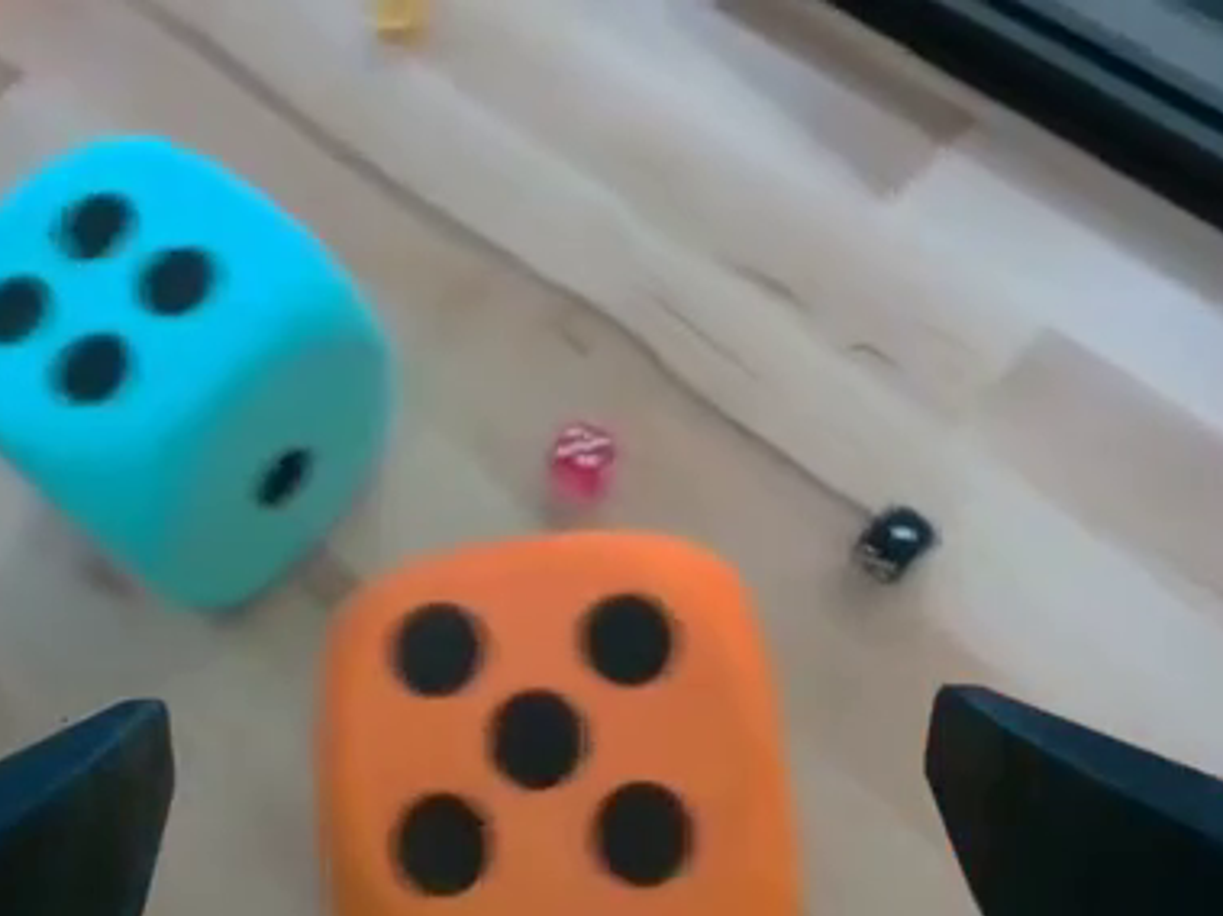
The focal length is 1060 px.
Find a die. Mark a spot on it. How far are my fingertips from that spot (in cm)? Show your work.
Where the fingertips would meet: at (577, 756), depth: about 10.9 cm
Die: at (546, 769), depth: about 17.3 cm
Forward = object depth - fingertip depth = 17.3 - 10.9 = 6.4 cm
Right of the fingertips: about 0.1 cm
Down from the fingertips: about 1.3 cm
Total distance = sqrt(forward^2 + right^2 + down^2) = sqrt(6.4^2 + 0.1^2 + 1.3^2) = 6.5 cm
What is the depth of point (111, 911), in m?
0.093
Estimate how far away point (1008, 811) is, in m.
0.095
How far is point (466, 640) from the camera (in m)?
0.183
